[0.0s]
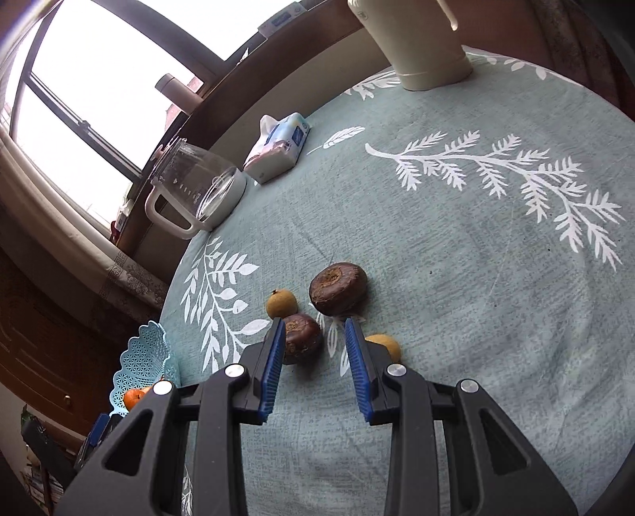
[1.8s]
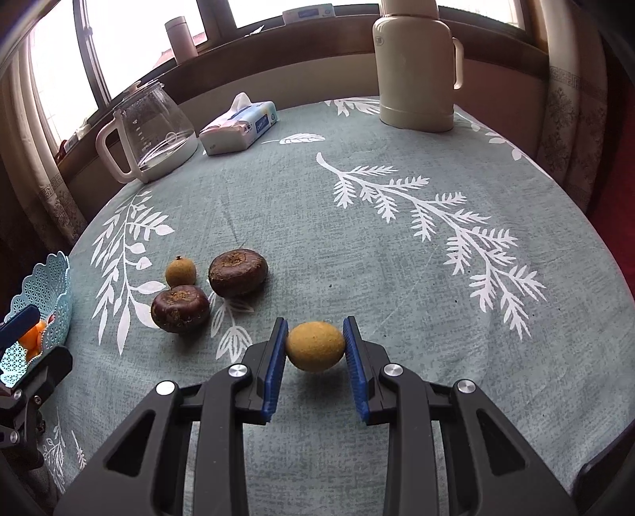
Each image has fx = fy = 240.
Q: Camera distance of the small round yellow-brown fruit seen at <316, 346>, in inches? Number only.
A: 4.1
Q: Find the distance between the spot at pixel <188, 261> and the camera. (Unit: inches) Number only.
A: 7.1
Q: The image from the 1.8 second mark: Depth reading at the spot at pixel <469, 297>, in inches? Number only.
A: 5.2
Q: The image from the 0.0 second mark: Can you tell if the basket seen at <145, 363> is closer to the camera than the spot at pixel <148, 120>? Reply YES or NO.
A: YES
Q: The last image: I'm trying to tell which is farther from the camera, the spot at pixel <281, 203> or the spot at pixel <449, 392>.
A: spot at pixel <281, 203>
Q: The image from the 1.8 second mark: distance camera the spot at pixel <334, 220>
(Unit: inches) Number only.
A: 7.9
